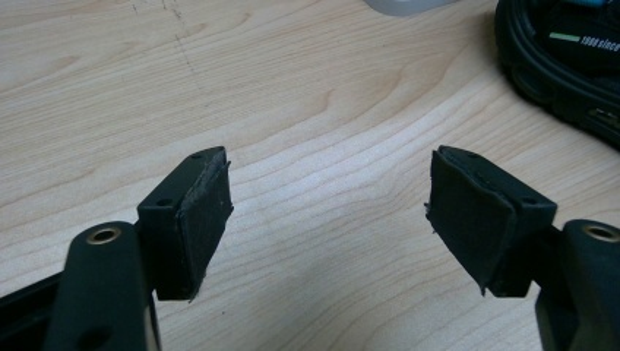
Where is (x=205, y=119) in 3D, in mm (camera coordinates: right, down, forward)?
(-58, -32, 177)

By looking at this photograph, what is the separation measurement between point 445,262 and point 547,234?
0.074 meters

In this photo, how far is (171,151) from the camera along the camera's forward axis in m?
0.165

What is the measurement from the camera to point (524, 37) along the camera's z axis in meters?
0.189

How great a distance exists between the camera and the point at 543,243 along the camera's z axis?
69 millimetres

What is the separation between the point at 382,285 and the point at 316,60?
0.144 meters

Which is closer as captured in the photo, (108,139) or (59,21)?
(108,139)

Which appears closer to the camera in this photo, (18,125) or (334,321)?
(334,321)

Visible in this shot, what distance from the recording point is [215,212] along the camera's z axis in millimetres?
92

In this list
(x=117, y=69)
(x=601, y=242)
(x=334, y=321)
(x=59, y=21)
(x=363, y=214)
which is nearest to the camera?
(x=601, y=242)

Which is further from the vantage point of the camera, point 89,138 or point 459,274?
point 89,138

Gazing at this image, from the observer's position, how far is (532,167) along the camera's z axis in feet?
0.549

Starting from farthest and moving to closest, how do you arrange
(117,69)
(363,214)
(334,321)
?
(117,69) > (363,214) > (334,321)

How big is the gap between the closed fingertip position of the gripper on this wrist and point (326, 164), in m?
0.056

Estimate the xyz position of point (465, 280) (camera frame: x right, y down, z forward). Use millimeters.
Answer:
(66, 45, 135)

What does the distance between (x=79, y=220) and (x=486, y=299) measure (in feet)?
0.594

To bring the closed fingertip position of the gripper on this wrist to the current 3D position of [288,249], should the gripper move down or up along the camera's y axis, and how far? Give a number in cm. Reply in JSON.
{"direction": "down", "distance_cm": 3.7}

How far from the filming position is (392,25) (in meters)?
0.230

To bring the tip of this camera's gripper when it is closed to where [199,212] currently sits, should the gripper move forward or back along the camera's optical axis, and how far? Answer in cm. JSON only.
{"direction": "back", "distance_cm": 2.8}

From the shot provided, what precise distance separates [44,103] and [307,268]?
0.578ft

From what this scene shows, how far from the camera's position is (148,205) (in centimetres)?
7.1

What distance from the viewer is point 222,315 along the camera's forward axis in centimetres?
12.5

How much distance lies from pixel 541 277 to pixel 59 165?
0.199m

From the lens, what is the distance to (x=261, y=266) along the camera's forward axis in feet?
0.444

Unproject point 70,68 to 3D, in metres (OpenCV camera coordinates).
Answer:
(-0.149, -0.067, 0.195)

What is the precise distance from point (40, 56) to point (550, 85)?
310 millimetres

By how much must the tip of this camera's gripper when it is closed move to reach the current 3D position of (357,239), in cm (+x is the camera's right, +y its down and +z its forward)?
(1.7, 3.3, 3.6)
